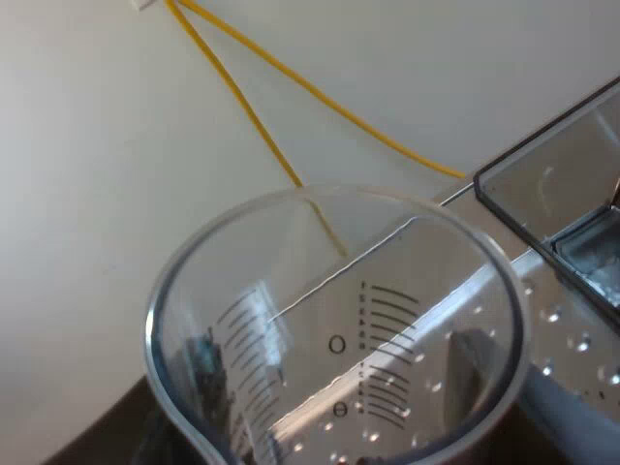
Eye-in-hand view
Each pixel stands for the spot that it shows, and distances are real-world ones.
How far apart, point to point, are the spot at pixel [446, 105] and the spot at pixel [154, 65]? A rough figure will do. Reply in plain English.
Best guess: 47 cm.
What's the z-distance of the spot at pixel [154, 65] from the camera? A rough figure will do. Reply in plain English.
I'd say 82 cm.
What's the 3D distance the spot at pixel [10, 426] to the spot at pixel [158, 77]? A rough figure will do. Reply in plain English.
About 75 cm, straight-line.
Straight-line distance, the spot at pixel [69, 316] to the spot at pixel [416, 102]? A rough figure will do. Reply in plain English.
Around 69 cm.
What distance separates the spot at pixel [10, 426] from the camera? A rough figure will do. Reply in plain English.
Close to 113 cm.
